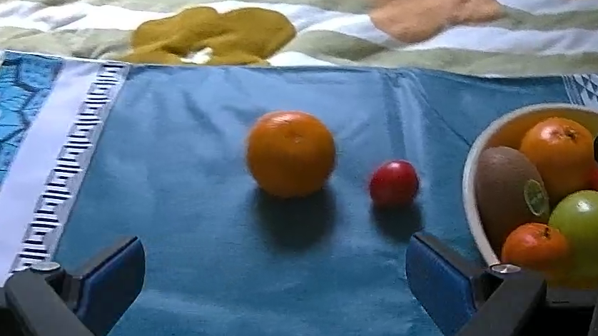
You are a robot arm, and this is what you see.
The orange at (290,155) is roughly 5.6 centimetres across.
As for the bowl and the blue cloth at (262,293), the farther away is the bowl.
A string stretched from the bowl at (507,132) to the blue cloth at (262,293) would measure 19.8 centimetres.
